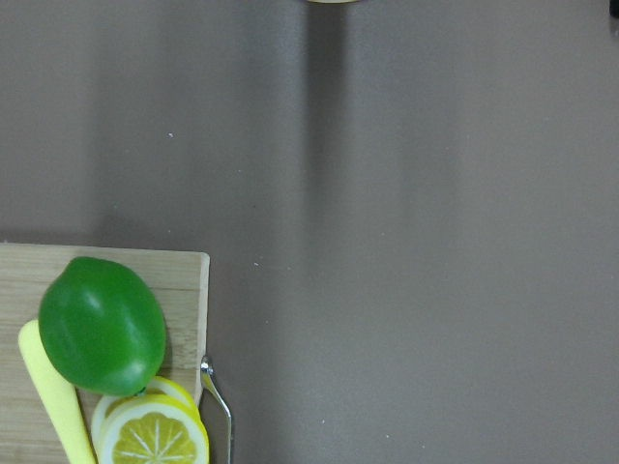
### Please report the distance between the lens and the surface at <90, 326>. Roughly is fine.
205 mm.

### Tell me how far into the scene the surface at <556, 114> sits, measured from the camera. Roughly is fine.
268 mm.

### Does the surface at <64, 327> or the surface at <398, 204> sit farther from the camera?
The surface at <398, 204>.

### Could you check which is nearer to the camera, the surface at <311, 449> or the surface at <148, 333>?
The surface at <148, 333>.

